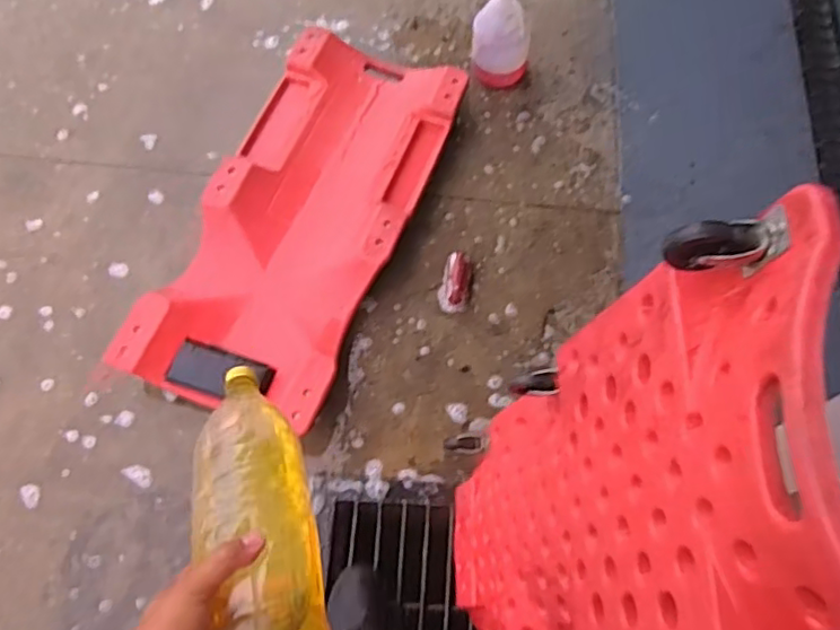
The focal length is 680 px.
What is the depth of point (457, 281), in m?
1.600
